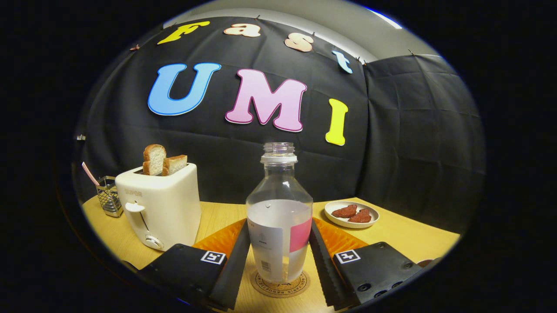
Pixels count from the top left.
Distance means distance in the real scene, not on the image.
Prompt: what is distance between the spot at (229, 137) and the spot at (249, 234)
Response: Around 18.6 inches

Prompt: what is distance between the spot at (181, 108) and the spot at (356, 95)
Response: Around 43.9 inches

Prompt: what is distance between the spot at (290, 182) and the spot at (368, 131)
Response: Around 45.0 inches

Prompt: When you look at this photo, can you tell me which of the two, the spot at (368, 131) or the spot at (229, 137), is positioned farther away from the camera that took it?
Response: The spot at (368, 131)

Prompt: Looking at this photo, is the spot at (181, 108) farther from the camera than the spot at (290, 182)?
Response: Yes

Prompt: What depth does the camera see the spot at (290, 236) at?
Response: Around 4.1 inches

